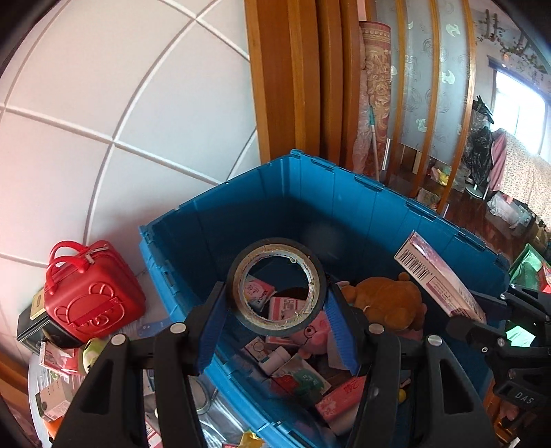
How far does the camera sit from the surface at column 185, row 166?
About 59.6 centimeters
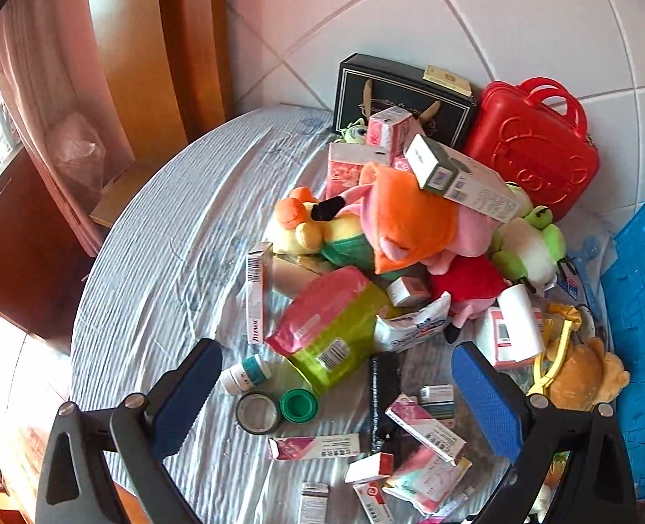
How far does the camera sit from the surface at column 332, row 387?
About 32.8 centimeters
